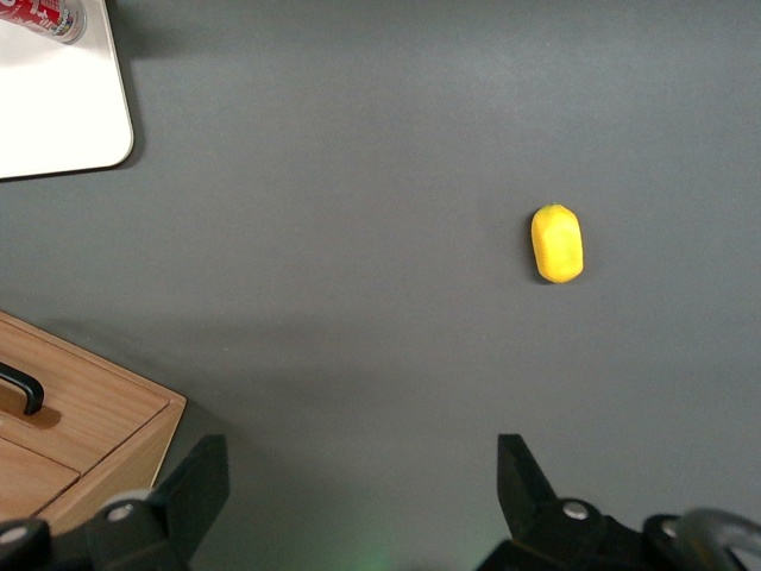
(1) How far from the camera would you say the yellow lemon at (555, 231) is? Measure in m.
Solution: 0.454
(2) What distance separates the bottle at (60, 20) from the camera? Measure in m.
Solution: 0.452
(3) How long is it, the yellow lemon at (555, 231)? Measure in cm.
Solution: 8.2
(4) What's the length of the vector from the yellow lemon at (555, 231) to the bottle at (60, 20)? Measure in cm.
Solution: 53.5
